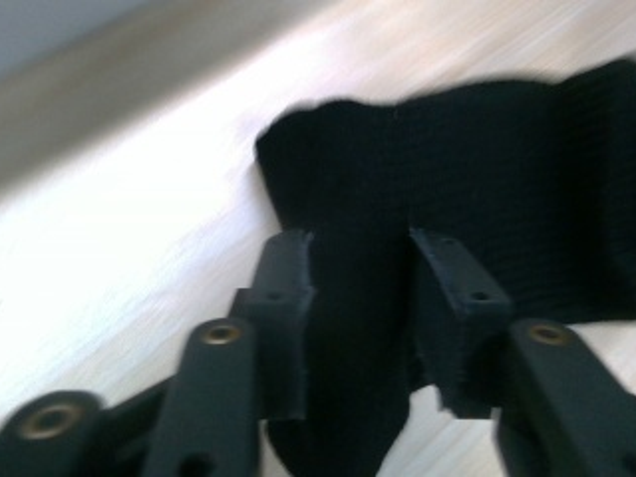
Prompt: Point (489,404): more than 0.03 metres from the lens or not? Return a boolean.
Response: True

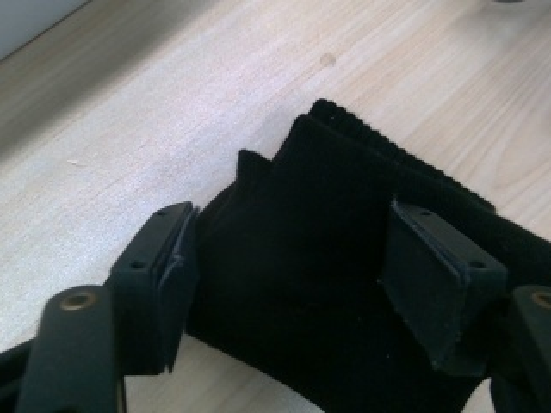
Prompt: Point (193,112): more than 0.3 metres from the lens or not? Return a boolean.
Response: False

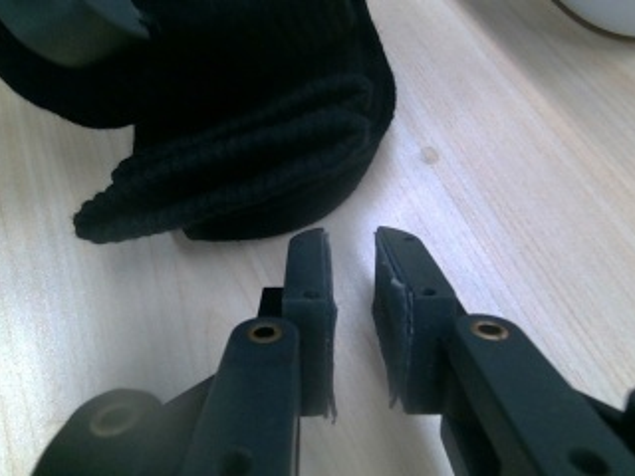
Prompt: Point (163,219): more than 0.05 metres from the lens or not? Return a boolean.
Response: True

